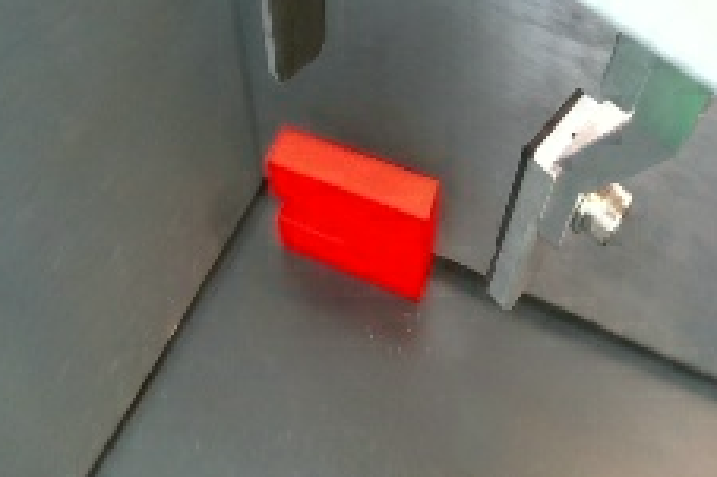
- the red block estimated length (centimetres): 10.4
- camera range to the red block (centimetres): 29.1
